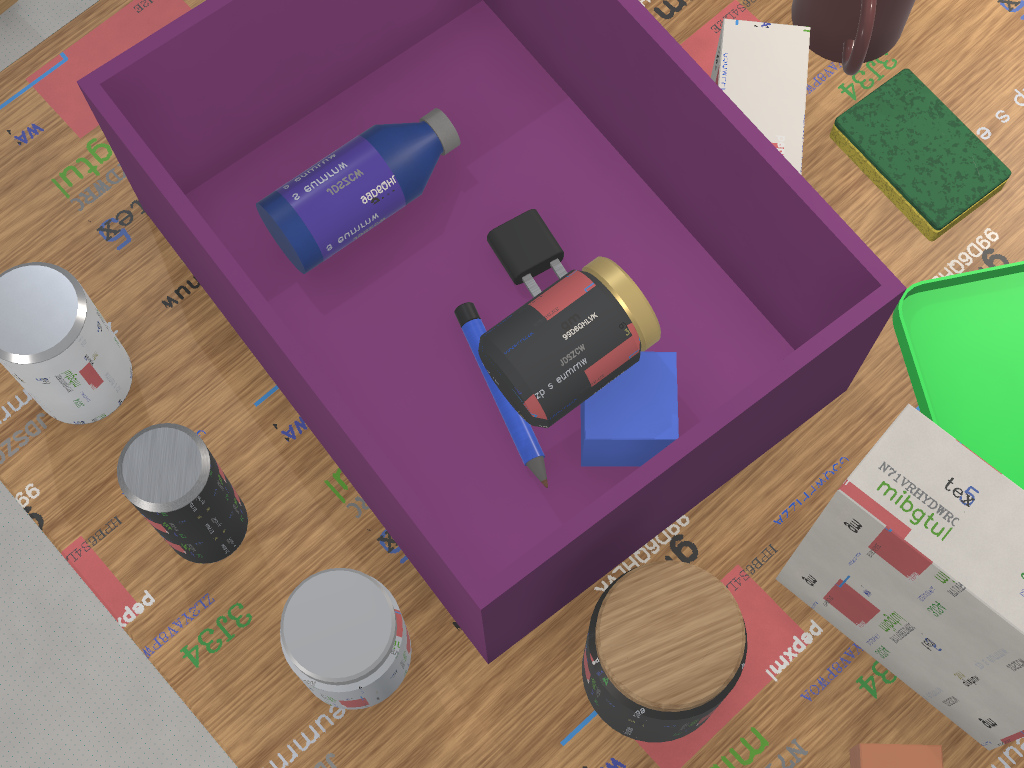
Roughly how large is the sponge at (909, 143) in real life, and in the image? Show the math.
Actual size ≈ 10.9 cm
Edges: (865, 97), (973, 209)
Apparent size = sqrt((973 - 865)^2 + (209 - 97)^2) = 156 px
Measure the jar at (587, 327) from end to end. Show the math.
Actual size ≈ 10.3 cm
Edges: (501, 391), (639, 289)
Apparent size = sqrt((639 - 501)^2 + (391 - 289)^2) = 172 px
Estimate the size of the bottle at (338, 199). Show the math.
Actual size ≈ 14.4 cm
Edges: (276, 241), (452, 124)
Apparent size = sqrt((452 - 276)^2 + (241 - 124)^2) = 211 px
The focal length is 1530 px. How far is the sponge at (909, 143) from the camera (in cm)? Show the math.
Distance = focal length * actual size / apparent size = 1530 * 10.9 / 156 = 106.9 cm
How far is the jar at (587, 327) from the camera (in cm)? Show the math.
Distance = focal length * actual size / apparent size = 1530 * 10.3 / 172 = 91.6 cm
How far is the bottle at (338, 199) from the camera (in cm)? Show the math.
Distance = focal length * actual size / apparent size = 1530 * 14.4 / 211 = 104.4 cm
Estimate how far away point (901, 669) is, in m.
0.934
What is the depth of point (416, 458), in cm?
100.1
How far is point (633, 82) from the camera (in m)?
0.979
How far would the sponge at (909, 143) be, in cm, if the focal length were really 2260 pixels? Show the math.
Distance = focal length * actual size / apparent size = 2260 * 10.9 / 156 = 157.9 cm
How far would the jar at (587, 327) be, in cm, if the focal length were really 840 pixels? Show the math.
Distance = focal length * actual size / apparent size = 840 * 10.3 / 172 = 50.3 cm
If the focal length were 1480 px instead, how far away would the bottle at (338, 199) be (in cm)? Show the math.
Distance = focal length * actual size / apparent size = 1480 * 14.4 / 211 = 101.0 cm
